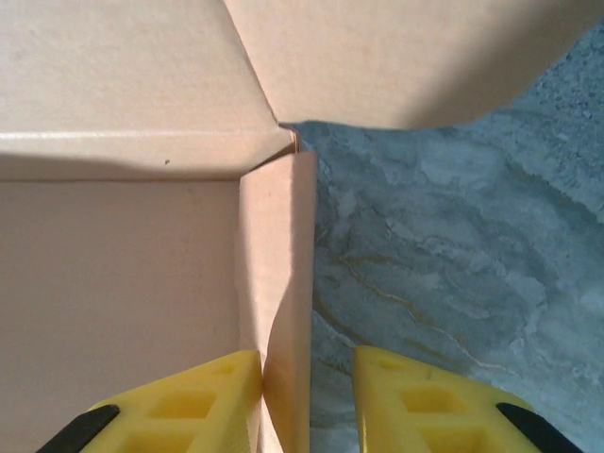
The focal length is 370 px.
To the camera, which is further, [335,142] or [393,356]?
[335,142]

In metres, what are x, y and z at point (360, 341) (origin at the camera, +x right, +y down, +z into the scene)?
(0.019, 0.037, 0.120)

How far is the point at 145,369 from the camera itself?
13.0 cm

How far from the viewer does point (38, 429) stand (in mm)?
136

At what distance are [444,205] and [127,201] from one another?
109 mm

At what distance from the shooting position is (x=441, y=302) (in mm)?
116

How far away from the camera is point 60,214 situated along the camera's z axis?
0.442ft

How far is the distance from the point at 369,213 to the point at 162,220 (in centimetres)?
7.2

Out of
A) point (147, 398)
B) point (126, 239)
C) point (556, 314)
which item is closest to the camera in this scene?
point (147, 398)

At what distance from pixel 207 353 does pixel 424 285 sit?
7.7 centimetres

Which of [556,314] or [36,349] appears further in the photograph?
[36,349]

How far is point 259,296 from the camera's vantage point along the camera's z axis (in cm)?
11.0

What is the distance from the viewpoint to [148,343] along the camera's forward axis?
5.12 inches

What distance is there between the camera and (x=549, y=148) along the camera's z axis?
11.1 cm

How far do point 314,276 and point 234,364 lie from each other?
48 millimetres

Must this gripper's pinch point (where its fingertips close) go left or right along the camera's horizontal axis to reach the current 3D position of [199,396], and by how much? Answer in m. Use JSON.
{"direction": "left", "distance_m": 0.021}

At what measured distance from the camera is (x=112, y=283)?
0.433 feet

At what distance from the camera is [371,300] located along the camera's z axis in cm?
12.0

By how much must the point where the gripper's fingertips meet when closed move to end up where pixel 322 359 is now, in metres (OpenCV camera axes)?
(0.005, 0.008, 0.029)

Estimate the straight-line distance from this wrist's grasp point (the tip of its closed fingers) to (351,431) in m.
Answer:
0.043

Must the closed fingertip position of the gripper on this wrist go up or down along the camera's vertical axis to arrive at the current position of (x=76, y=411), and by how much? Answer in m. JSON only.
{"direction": "down", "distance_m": 0.033}

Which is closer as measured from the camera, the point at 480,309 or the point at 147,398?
the point at 147,398

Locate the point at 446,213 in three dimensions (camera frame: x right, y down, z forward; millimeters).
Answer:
(45, -4, 116)

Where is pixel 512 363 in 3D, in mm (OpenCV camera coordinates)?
(64, 42, 111)

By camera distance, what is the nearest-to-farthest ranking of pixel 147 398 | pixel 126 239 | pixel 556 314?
1. pixel 147 398
2. pixel 556 314
3. pixel 126 239

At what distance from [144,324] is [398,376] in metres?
0.094

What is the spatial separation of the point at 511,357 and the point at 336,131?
0.090 metres
